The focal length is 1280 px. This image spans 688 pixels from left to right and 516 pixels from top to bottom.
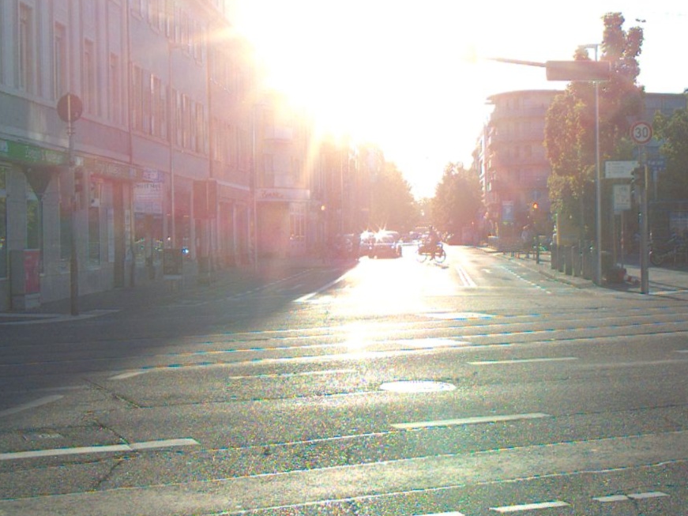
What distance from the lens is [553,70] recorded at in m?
32.4

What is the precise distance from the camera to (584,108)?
41.6 metres

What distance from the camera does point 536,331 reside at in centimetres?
1930

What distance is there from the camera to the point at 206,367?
1496 cm

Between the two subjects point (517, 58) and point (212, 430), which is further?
point (517, 58)

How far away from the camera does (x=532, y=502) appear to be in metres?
7.46

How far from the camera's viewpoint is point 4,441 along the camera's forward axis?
10.1 metres

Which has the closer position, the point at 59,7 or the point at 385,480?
the point at 385,480

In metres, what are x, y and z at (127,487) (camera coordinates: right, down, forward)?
(-1.35, 1.37, 8.09)

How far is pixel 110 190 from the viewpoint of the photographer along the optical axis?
39.4 meters

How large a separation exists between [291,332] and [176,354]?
3.42 metres

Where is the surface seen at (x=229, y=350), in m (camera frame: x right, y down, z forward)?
(-1.59, 1.22, 17.91)

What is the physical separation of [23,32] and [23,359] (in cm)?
1715

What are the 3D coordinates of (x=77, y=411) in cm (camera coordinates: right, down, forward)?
(-238, 130, 1156)

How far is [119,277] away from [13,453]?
105ft

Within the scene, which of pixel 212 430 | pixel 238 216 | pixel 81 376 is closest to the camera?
pixel 212 430

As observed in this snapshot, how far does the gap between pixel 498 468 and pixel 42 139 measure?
26008 mm

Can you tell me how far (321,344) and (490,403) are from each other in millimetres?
6366

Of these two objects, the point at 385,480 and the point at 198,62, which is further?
the point at 198,62

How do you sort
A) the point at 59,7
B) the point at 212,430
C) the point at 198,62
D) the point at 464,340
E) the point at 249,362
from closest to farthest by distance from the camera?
the point at 212,430 < the point at 249,362 < the point at 464,340 < the point at 59,7 < the point at 198,62

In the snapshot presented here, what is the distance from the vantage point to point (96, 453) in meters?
9.39

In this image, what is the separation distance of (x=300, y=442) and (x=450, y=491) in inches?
87.2

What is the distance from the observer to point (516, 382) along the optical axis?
13.1 meters
